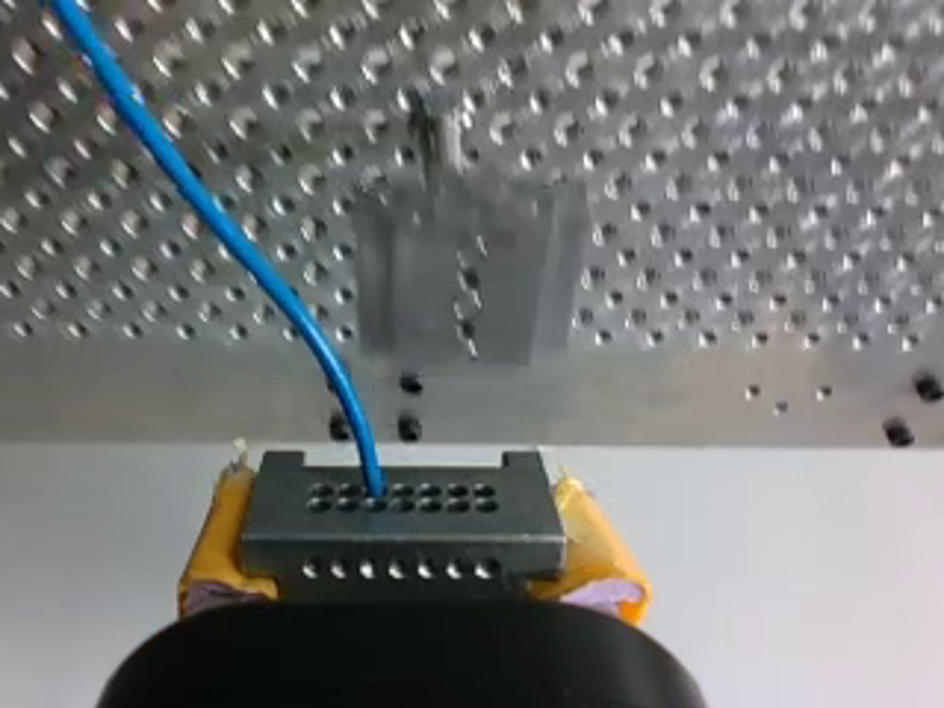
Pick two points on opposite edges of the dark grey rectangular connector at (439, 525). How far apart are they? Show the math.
Physical span ≈ 4.3 cm
Edge pixels: (246, 525), (559, 525)
Apparent span = 559 - 246 = 313 px
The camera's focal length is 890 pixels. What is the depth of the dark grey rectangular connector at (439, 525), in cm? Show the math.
Depth = focal length · physical span / apparent span = 890 · 4.3 / 313 = 12.2 cm
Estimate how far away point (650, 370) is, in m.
0.360
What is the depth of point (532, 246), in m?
0.313
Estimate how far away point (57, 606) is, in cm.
39.9
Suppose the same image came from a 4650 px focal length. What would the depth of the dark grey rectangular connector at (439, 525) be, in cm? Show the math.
Depth = focal length · physical span / apparent span = 4650 · 4.3 / 313 = 63.9 cm
